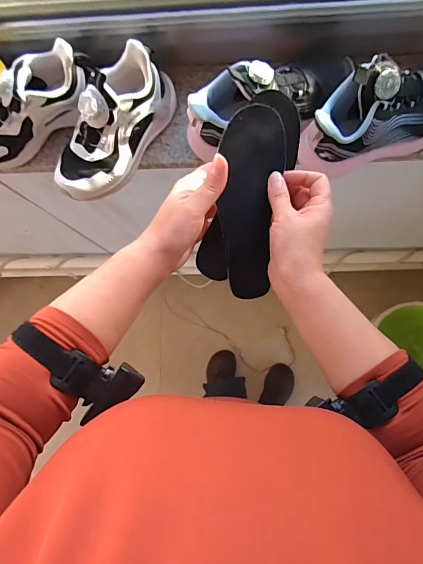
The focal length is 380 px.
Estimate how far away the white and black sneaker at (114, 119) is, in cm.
47.9
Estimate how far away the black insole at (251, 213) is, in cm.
40.4
